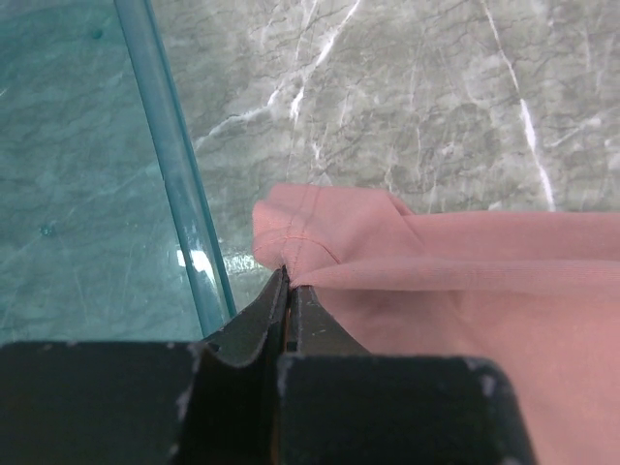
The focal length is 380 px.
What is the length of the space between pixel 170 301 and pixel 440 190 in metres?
0.179

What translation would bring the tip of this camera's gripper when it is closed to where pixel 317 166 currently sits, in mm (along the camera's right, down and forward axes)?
(11, -60, 87)

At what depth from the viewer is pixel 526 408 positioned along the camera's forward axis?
0.709 ft

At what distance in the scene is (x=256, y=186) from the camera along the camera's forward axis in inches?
9.35

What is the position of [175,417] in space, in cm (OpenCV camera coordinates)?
(-1.1, 1.5, 3.1)

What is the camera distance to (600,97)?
0.229 meters

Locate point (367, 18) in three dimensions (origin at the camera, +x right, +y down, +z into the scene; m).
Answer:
(0.038, -0.139, 0.242)

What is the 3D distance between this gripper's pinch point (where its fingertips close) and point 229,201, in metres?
0.106

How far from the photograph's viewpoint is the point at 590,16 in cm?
23.3

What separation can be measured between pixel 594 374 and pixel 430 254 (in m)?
0.116

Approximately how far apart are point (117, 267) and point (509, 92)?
0.268 meters

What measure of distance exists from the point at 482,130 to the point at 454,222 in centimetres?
6.3

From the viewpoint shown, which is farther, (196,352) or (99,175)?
(99,175)

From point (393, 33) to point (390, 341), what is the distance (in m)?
0.192

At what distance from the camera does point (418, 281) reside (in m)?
0.214

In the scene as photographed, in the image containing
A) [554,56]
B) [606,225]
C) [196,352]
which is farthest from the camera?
[554,56]

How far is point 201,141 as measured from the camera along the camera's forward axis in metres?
0.242

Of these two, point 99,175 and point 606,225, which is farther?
point 99,175

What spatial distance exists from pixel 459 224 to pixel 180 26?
219 millimetres

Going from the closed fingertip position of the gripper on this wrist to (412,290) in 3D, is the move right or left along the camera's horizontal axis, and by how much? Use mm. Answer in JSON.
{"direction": "right", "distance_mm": 65}

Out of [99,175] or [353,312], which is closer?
[353,312]

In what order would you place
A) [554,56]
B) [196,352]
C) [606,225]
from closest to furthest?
[196,352] < [606,225] < [554,56]

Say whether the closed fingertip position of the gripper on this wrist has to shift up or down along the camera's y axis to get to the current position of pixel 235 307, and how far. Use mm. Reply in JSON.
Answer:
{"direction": "down", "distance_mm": 27}

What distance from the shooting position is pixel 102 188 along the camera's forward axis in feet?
0.796

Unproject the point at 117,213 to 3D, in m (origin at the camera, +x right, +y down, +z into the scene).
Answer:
(-0.122, -0.014, 0.241)

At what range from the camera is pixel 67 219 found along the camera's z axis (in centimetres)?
24.3

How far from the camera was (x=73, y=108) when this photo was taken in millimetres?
248
